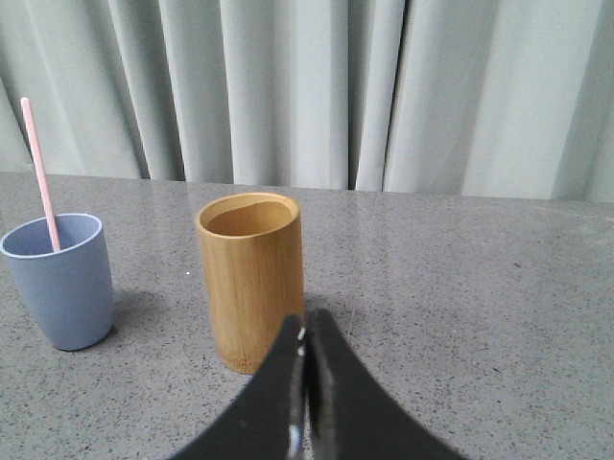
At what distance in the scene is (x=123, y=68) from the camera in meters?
0.736

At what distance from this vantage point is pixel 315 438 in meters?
0.096

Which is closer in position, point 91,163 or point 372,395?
point 372,395

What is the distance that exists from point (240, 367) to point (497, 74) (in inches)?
20.39

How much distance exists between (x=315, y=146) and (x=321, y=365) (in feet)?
2.124

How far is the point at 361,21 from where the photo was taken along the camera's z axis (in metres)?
0.651

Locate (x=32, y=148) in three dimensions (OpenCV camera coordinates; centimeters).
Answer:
(-23.5, -6.1, 41.2)

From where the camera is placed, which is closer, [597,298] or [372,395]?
[372,395]

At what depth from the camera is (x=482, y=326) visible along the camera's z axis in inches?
17.03

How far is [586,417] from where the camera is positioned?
1.114 ft

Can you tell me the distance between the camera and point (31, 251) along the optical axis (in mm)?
411

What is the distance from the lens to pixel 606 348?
0.401 meters

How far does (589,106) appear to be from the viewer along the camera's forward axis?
0.624m

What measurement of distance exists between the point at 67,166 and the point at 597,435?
2.696 feet

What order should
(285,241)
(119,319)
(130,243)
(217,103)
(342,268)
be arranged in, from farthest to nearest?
(217,103)
(130,243)
(342,268)
(119,319)
(285,241)

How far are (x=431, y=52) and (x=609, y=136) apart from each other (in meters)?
0.275

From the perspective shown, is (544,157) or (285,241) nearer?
(285,241)

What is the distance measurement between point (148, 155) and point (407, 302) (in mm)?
516

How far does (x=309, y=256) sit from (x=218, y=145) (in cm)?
32.0

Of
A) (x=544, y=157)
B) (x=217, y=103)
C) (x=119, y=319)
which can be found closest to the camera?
(x=119, y=319)

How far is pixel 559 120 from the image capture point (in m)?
0.628

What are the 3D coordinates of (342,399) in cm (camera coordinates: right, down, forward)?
(0.6, 2.9, 7.6)

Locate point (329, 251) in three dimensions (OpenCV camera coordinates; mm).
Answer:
(31, 39, 564)
